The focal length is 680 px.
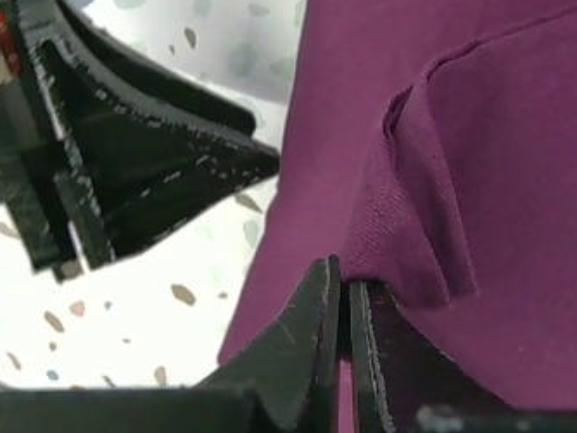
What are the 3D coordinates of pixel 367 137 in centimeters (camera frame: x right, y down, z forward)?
(3.1, -3.1, 26.1)

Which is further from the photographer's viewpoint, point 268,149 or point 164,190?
point 268,149

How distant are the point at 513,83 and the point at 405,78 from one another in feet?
0.144

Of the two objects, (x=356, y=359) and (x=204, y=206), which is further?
(x=204, y=206)

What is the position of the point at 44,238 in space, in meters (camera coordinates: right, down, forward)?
(-0.081, 0.007, 0.235)

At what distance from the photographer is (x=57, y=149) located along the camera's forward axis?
0.721 ft

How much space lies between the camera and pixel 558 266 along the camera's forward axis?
23.6 centimetres

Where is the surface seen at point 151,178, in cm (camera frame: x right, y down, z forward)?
(-5.0, -1.4, 25.5)

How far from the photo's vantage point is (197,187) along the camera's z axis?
27.0 centimetres

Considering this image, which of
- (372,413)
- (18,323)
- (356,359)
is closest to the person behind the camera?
(372,413)

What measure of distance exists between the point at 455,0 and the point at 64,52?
133 mm

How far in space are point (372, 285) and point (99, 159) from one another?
0.140 meters

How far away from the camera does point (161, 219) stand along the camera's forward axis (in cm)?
26.8

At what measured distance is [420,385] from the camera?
8.1 centimetres

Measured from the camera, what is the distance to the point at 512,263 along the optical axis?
23.9 cm

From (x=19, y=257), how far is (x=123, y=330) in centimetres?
9.2

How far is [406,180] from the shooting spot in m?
0.162

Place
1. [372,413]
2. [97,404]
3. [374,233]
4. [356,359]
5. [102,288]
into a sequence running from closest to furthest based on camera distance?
[97,404]
[372,413]
[356,359]
[374,233]
[102,288]

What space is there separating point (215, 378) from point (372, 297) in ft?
0.131

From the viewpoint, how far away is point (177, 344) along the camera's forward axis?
44.5cm

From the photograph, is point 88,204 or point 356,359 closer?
point 356,359

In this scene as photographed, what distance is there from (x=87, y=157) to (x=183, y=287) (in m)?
0.195

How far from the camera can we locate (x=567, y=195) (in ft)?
0.745
